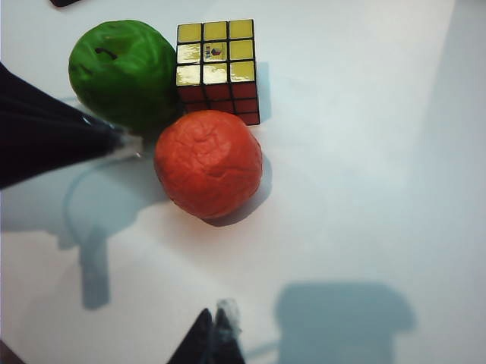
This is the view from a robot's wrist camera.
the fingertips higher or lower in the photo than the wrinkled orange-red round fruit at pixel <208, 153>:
lower
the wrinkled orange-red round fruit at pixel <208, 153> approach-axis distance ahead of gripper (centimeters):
12.0
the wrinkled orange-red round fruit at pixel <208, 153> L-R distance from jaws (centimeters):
left: 1.7
